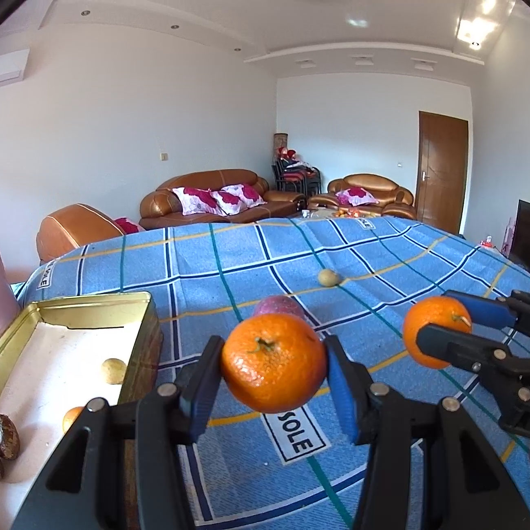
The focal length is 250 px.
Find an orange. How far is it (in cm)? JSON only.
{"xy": [272, 356], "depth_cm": 9.4}
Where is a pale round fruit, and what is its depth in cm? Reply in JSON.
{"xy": [113, 369], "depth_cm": 17.5}
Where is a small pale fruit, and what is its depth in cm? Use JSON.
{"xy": [329, 278], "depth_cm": 35.4}
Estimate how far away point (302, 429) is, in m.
0.160
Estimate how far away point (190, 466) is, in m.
0.128
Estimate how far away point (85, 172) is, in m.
1.707
